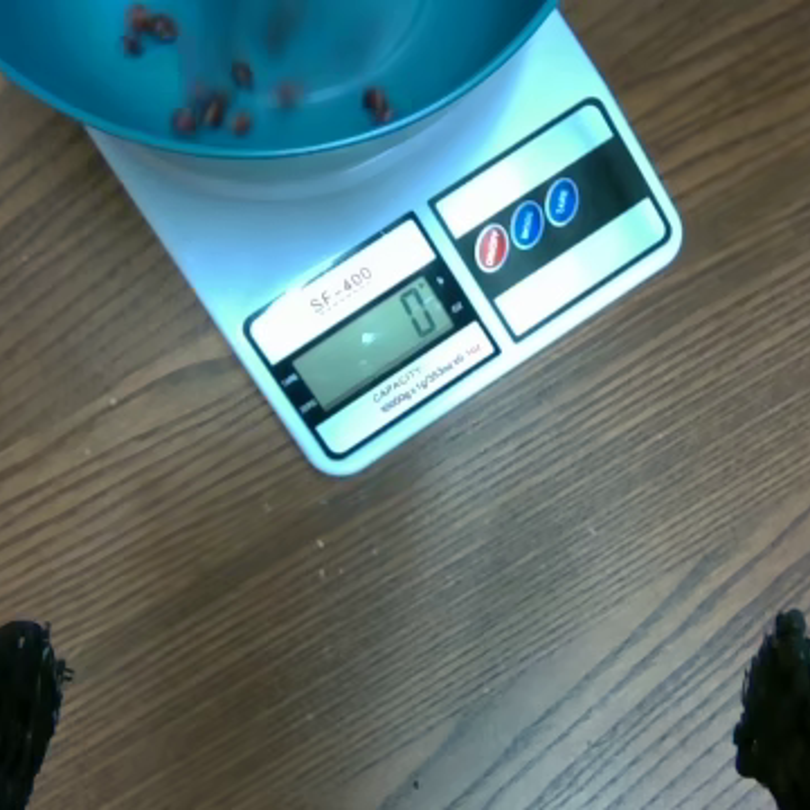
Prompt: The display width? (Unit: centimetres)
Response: 1.9 centimetres

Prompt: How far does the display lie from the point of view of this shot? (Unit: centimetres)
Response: 24.5 centimetres

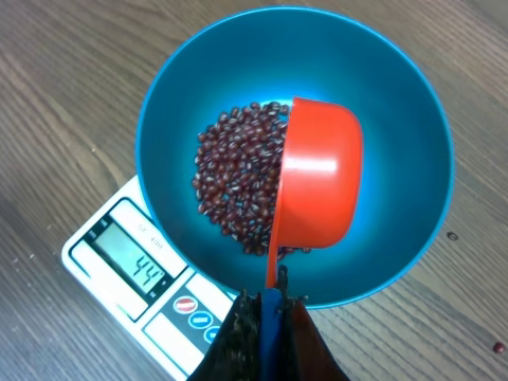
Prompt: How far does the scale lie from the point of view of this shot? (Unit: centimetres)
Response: 23.1 centimetres

